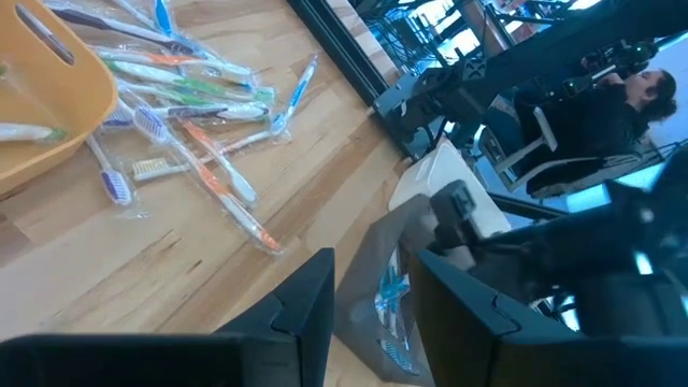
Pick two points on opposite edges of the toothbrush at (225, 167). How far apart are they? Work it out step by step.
True size ~ 10.3 cm
Edge pixels: (192, 123), (255, 205)
Size in pixels = sqrt((255 - 192)**2 + (205 - 123)**2) = 103 px
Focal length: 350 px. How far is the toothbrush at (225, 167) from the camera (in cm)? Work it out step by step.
Distance = focal length * true size / size in pixels = 350 * 10.3 / 103 = 35.0 cm
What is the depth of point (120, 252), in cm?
26.9
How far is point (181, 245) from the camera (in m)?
0.301
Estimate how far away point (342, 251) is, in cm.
42.4
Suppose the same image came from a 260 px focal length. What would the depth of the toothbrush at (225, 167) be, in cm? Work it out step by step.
Distance = focal length * true size / size in pixels = 260 * 10.3 / 103 = 26.0 cm
